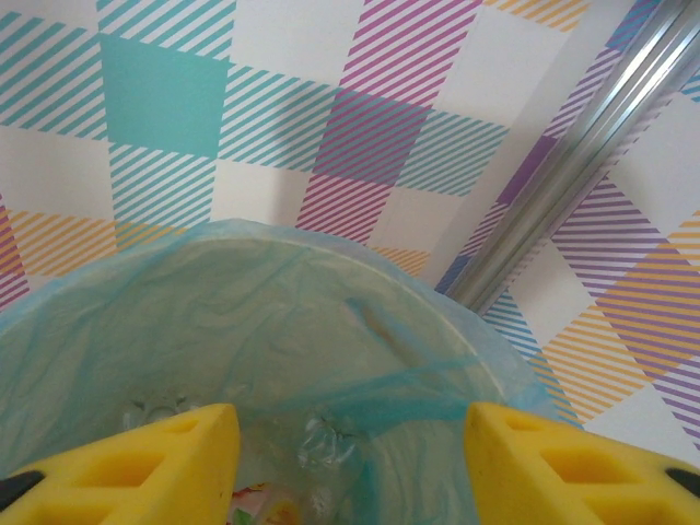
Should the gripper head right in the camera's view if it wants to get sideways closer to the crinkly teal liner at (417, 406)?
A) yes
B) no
A
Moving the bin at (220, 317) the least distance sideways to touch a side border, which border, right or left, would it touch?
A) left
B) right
A
